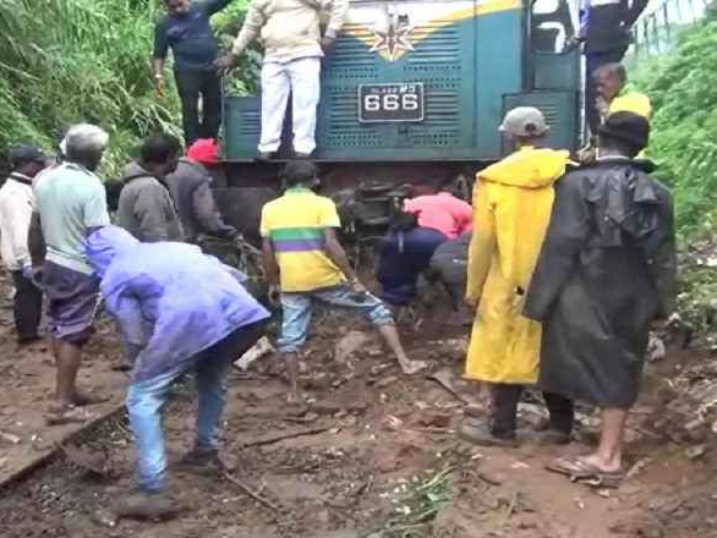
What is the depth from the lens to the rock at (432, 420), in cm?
620.1
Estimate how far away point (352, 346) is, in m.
7.86
